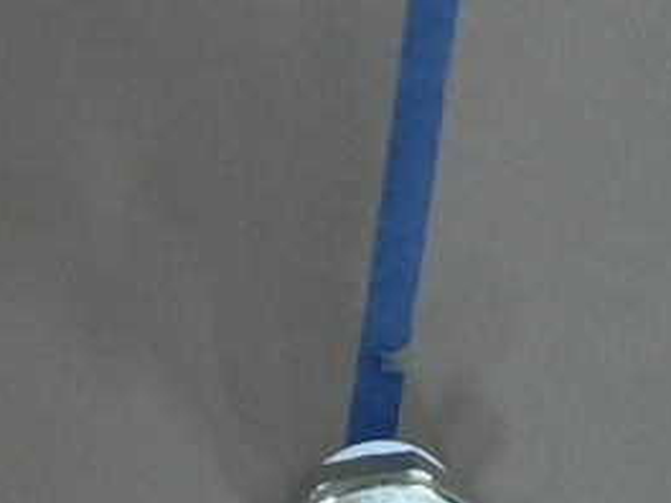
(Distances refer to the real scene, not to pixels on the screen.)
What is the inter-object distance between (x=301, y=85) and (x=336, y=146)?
0.01 metres

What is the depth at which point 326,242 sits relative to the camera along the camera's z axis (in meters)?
0.23

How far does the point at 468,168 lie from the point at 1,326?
0.323ft

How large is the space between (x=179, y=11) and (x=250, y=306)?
6.0 cm

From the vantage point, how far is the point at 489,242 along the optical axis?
0.23m

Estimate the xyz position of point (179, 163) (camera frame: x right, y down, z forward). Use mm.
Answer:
(-31, -17, 232)

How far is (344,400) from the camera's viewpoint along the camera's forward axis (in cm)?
23.9

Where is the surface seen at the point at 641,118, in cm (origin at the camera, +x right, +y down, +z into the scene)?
(6.0, -2.6, 23.0)

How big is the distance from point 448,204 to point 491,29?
3.5 centimetres

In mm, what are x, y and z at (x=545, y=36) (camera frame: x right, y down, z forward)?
(41, -42, 228)

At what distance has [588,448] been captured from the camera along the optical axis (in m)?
0.24

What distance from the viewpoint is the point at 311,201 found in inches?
9.17

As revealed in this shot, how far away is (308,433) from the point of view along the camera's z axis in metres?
0.24

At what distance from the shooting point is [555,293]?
236 millimetres

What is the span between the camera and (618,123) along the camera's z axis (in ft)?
0.76

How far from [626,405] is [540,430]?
0.02m

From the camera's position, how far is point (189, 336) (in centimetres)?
23.7
